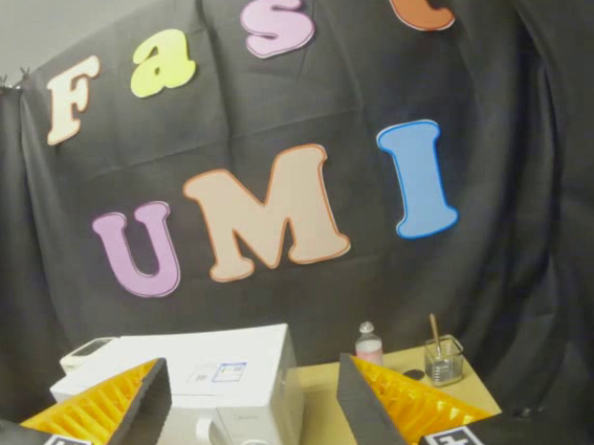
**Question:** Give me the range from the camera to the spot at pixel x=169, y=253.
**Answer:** Around 85.8cm

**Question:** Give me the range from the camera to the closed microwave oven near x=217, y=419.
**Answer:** Around 40.1cm

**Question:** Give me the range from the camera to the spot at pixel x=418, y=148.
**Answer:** Around 74.9cm

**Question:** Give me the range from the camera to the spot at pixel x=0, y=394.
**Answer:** Around 62.8cm

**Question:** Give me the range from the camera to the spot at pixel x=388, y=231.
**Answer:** Around 78.7cm

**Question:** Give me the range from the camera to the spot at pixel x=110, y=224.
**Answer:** Around 88.0cm

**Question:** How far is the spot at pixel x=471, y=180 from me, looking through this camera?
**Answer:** Around 74.5cm

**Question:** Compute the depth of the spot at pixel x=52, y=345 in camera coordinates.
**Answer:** Around 90.7cm

